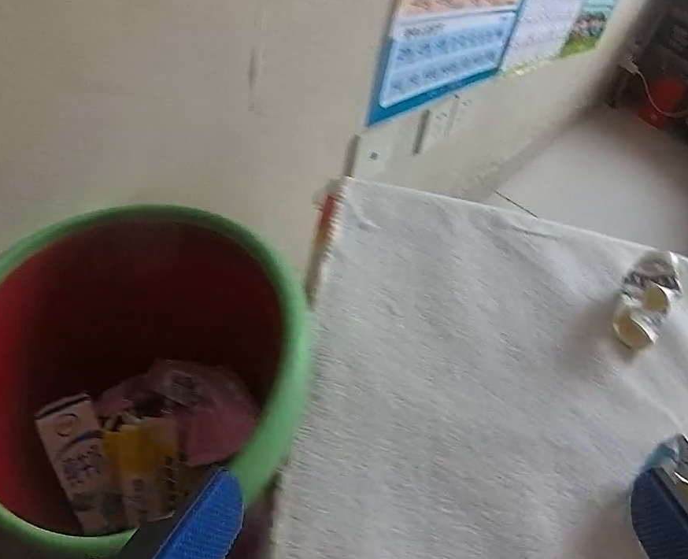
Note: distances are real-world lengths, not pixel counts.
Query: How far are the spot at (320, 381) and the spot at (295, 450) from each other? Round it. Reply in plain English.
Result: As the crow flies, the spot at (320, 381) to the spot at (295, 450) is 5 cm.
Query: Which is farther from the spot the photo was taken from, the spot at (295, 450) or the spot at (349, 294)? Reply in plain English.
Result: Of the spot at (295, 450) and the spot at (349, 294), the more distant from the viewpoint is the spot at (349, 294).
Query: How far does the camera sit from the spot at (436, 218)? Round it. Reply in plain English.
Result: The camera is separated from the spot at (436, 218) by 40 cm.
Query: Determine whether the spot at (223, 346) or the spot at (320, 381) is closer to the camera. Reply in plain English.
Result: Of the spot at (223, 346) and the spot at (320, 381), the one in front from the camera's view is the spot at (320, 381).
